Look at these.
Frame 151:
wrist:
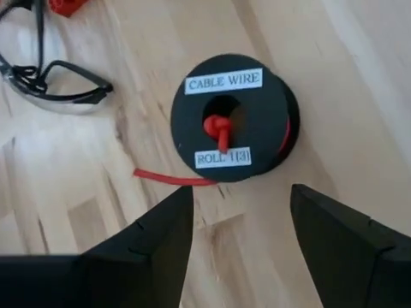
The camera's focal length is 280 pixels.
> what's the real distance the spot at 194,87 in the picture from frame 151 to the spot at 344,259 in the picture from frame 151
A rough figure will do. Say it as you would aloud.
one hundred nine millimetres
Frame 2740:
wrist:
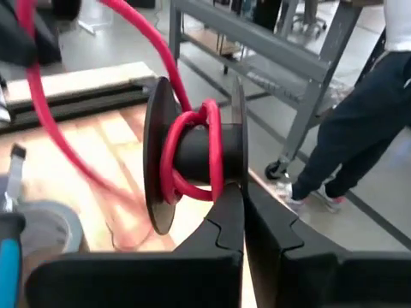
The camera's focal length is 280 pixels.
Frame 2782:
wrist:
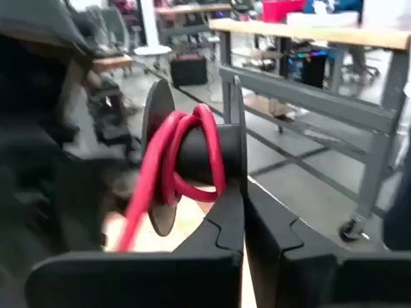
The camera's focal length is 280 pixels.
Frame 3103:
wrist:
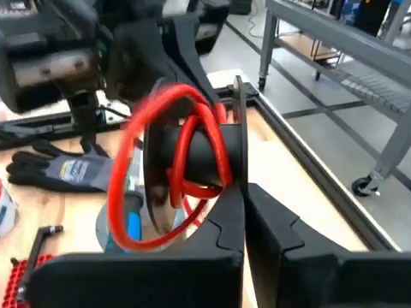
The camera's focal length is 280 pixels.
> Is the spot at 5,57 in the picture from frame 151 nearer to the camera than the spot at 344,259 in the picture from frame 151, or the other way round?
the spot at 344,259 in the picture from frame 151
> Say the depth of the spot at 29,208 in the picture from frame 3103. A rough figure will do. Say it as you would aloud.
four hundred forty millimetres
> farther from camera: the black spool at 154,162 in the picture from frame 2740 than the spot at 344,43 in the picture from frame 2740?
no
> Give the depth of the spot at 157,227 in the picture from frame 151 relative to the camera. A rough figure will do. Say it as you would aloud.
sixty-nine millimetres
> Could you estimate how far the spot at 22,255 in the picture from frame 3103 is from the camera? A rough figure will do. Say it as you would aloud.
three hundred eighty-two millimetres
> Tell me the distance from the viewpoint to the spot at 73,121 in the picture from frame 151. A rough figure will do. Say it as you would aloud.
two hundred fifty-six millimetres
